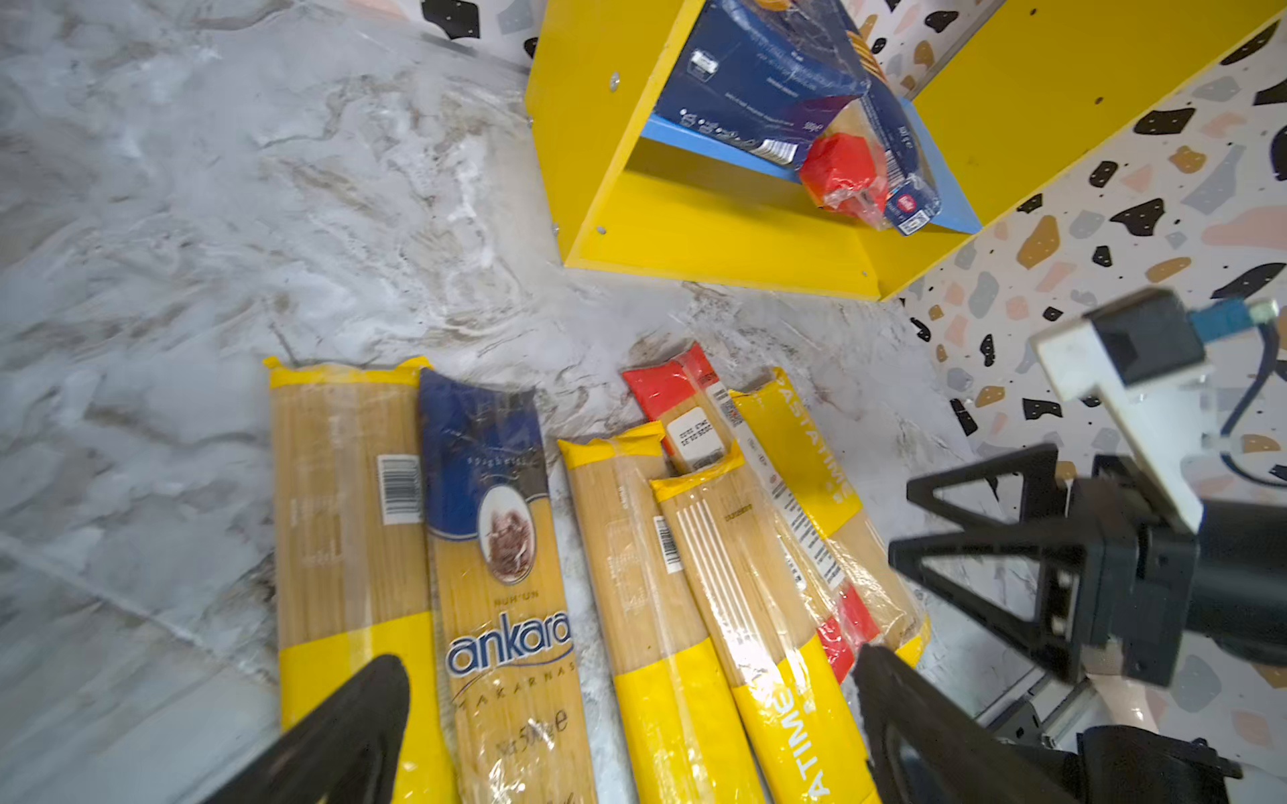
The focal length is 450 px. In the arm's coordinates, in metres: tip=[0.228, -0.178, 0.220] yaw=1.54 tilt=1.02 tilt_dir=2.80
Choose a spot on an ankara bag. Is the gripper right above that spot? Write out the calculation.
Ankara bag: at (501, 557)
Spot straight below the gripper: (474, 683)
Gap right in the image ≈ 0.006 m
Gap up in the image ≈ 0.061 m
Image right, in the arm's axes = (cos(yaw), sin(yaw)) = (cos(1.54), sin(1.54)) = (0.031, 1.000)
Image up, in the arm's axes = (-sin(yaw), cos(yaw)) = (-1.000, 0.031)
Move = gap right × image right + gap up × image up = 0.006 × (0.031, 1.000) + 0.061 × (-1.000, 0.031) = (-0.061, 0.008) m
Target = tip + move = (0.228, -0.178) + (-0.061, 0.008) = (0.167, -0.170) m
Distance to move = √((-0.061)² + 0.008²) = 0.062 m
Lined up (within 0.02 m)? 0.062 ≥ 0.02, so no
